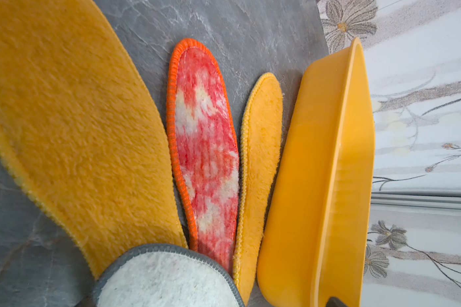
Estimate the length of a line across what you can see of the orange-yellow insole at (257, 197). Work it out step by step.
Real span ≈ 21.7 cm
Edge pixels: (251, 292), (265, 73)
Apparent span = √((265 - 251)² + (292 - 73)²) = 219 px
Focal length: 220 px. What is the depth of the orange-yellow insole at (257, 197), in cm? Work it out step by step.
Distance = focal length · real span / apparent span = 220 · 21.7 / 219 = 21.8 cm
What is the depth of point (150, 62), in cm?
14.3
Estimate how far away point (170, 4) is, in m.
0.15
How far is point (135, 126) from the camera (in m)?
0.13
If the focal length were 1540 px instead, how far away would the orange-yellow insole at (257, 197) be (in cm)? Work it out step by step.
Distance = focal length · real span / apparent span = 1540 · 21.7 / 219 = 152.6 cm
